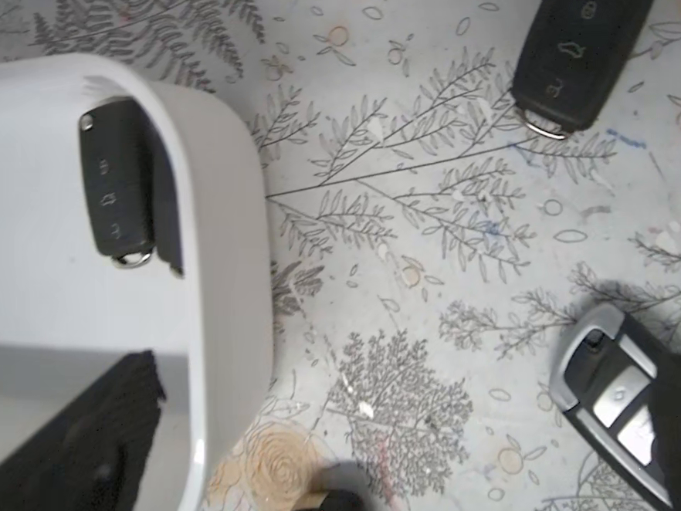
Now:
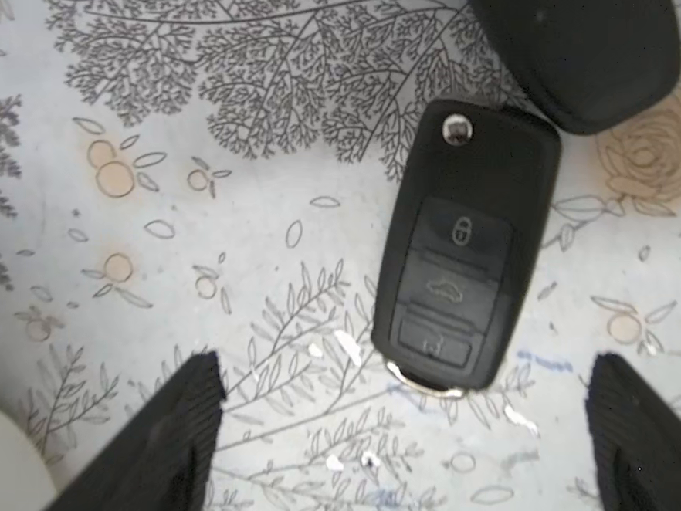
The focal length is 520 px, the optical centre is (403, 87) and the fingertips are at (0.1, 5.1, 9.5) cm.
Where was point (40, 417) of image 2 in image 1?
[260, 134]
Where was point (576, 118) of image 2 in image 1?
out of view
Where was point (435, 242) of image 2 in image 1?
[568, 16]
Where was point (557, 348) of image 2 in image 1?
[637, 130]
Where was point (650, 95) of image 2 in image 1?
out of view
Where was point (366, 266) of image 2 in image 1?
[508, 54]
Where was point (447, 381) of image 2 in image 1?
[559, 118]
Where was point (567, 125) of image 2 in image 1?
out of view
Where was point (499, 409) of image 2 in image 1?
[586, 170]
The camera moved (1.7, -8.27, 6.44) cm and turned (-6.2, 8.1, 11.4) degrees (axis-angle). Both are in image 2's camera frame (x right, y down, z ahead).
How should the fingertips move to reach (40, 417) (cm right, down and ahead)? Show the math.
Match in image 1: (260, 134)
Lens distortion: small
With the camera's turn undone = (260, 134) rotated by (6.2, -8.1, -11.4) degrees = (186, 115)
Disparity in y = 115 - 417 = -302 px
Pixels from centre = 115 - 87 = 28 px
Depth = (focal length · move down - pixels from centre · move ahead) / disparity = (520 · (-8.27) - 28 · 6.44) / (-302) = (-4300.4 - 180.32) / (-302) = -4480.72 / (-302) = 14.8 cm
Right of the camera ≈ -10.4 cm
Down from the camera ≈ 8.8 cm
Offset = (right, down, depth) - fingertips = (-10.4, 8.8, 14.8) - (0.1, 5.1, 9.5) = (-10.5, 3.7, 5.3) cm
If I closed now, would that point be between the fingertips? no
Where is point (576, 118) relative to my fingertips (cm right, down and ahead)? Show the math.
Match in image 1: out of view, so can't triangulate
Depth by eye ≈ 11.3 cm
Right of the camera = (x - centre x) · depth / focal length = (576 - 403) · 11.3 / 520 = 3.8 cm
Down from the camera = (y - centre y) · depth / focal length = (118 - 87) · 11.3 / 520 = 0.7 cm
Offset = (right, down, depth) - fingertips = (3.8, 0.7, 11.3) - (0.1, 5.1, 9.5) = (3.7, -4.4, 1.8) cm
If I closed now, would that point be between the fingertips? no
